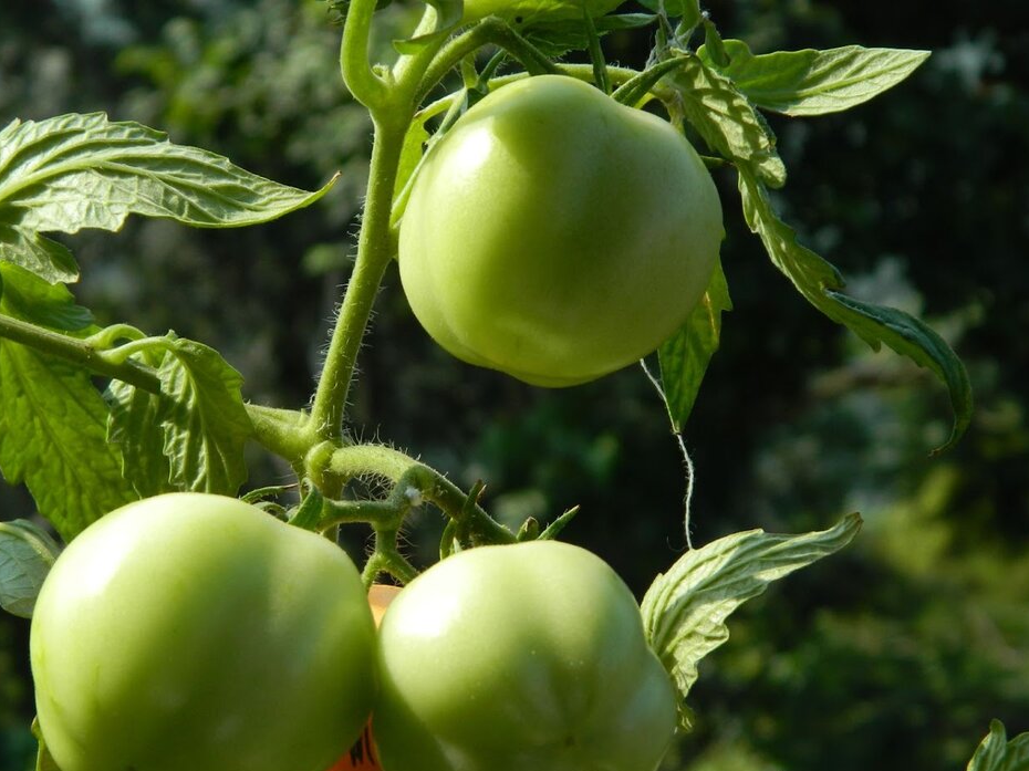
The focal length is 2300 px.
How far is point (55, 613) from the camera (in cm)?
41.7
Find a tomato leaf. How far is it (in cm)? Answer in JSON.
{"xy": [99, 187], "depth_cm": 45.1}
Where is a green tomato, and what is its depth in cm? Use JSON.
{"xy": [199, 656], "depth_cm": 40.4}
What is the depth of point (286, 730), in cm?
40.5
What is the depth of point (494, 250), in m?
0.421
